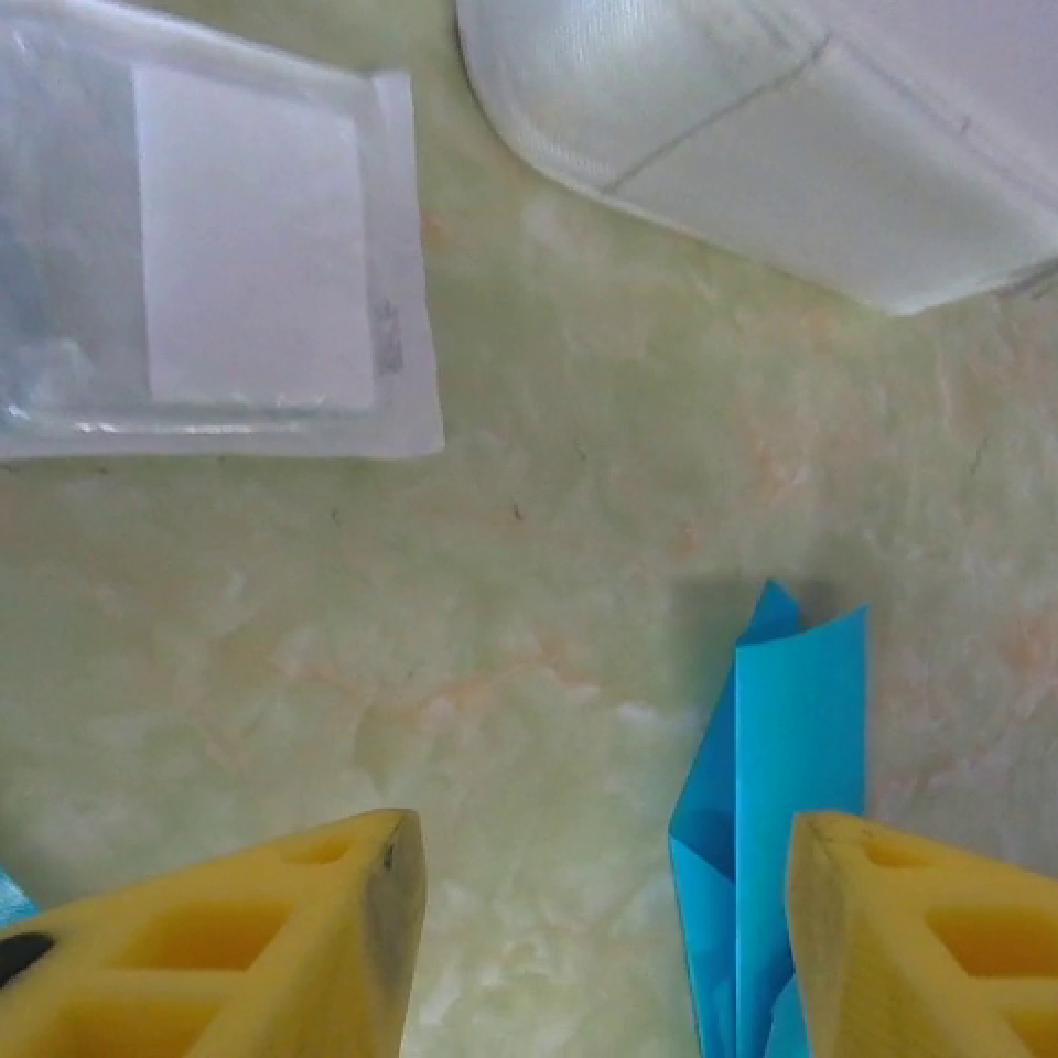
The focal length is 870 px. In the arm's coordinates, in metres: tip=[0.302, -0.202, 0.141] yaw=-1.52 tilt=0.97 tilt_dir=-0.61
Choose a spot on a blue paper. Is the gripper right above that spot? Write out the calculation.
Blue paper: at (783, 743)
Where the gripper would land: (231, 747)
Gap right in the image ≈ 0.164 m
Gap up in the image ≈ -0.001 m
Image right, in the arm's axes = (cos(yaw), sin(yaw)) = (cos(-1.52), sin(-1.52)) = (0.051, -0.999)
Image up, in the arm's axes = (-sin(yaw), cos(yaw)) = (0.999, 0.051)
Move = gap right × image right + gap up × image up = 0.164 × (0.051, -0.999) + (-0.001) × (0.999, 0.051) = (0.007, -0.164) m
New position = tip + move = (0.302, -0.202) + (0.007, -0.164) = (0.309, -0.366) m
Distance to move = √(0.007² + (-0.164)²) = 0.164 m
Lined up (within 0.02 m)? 0.164 ≥ 0.02, so no
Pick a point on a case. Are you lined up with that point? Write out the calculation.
Case: at (915, 155)
Where the gripper would land: (231, 747)
Gap right in the image ≈ 0.150 m
Gap up in the image ≈ 0.168 m
Image right, in the arm's axes = (cos(yaw), sin(yaw)) = (cos(-1.52), sin(-1.52)) = (0.051, -0.999)
Image up, in the arm's axes = (-sin(yaw), cos(yaw)) = (0.999, 0.051)
Move = gap right × image right + gap up × image up = 0.150 × (0.051, -0.999) + 0.168 × (0.999, 0.051) = (0.175, -0.141) m
New position = tip + move = (0.302, -0.202) + (0.175, -0.141) = (0.477, -0.343) m
Distance to move = √(0.175² + (-0.141)²) = 0.225 m
Lined up (within 0.02 m)? 0.225 ≥ 0.02, so no
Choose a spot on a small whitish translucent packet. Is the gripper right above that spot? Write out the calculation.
Small whitish translucent packet: at (157, 214)
Where the gripper would land: (231, 747)
Gap right in the image ≈ -0.029 m
Gap up in the image ≈ 0.112 m
Image right, in the arm's axes = (cos(yaw), sin(yaw)) = (cos(-1.52), sin(-1.52)) = (0.051, -0.999)
Image up, in the arm's axes = (-sin(yaw), cos(yaw)) = (0.999, 0.051)
Move = gap right × image right + gap up × image up = -0.029 × (0.051, -0.999) + 0.112 × (0.999, 0.051) = (0.110, 0.035) m
New position = tip + move = (0.302, -0.202) + (0.110, 0.035) = (0.412, -0.167) m
Distance to move = √(0.110² + 0.035²) = 0.115 m
Lined up (within 0.02 m)? 0.115 ≥ 0.02, so no
